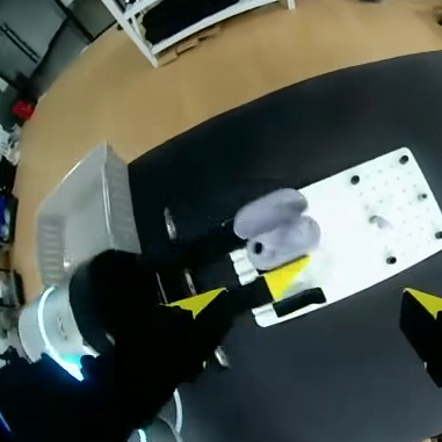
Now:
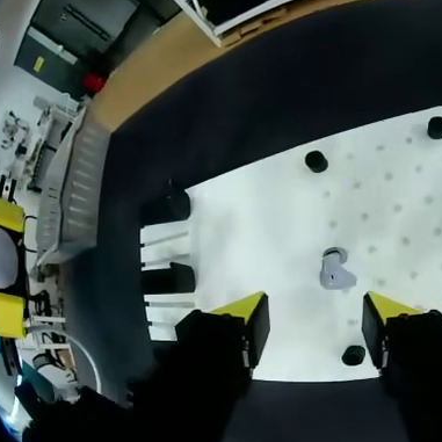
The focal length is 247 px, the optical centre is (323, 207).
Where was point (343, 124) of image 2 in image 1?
[358, 160]
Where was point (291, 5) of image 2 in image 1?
[226, 22]
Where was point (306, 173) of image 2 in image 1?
[349, 186]
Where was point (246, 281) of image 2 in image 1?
[330, 244]
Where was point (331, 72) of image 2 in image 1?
[343, 129]
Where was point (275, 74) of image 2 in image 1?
[308, 127]
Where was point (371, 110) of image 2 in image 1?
[370, 152]
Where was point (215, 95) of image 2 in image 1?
[262, 138]
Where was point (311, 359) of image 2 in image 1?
[372, 271]
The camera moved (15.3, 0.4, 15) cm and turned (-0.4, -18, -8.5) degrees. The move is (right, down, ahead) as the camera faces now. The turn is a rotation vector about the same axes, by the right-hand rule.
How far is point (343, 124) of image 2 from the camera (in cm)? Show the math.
Match in image 1: (358, 160)
Lens distortion: small
With the camera's turn undone = (358, 160) rotated by (0.4, 18, 8.5) degrees = (451, 166)
Disparity in x = 451 - 343 = 108 px
Pixels from centre = 451 - 323 = 128 px
Depth = (focal length × move right - pixels from centre × move ahead) / disparity = (247 × 15.3 - 128 × 15) / 108 = (3779.1 - 1920) / 108 = 1859.1 / 108 = 17.2 cm
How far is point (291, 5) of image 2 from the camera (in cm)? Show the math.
Match in image 1: (226, 22)
Lens distortion: too large to triangulate
Depth ≈ 136.7 cm
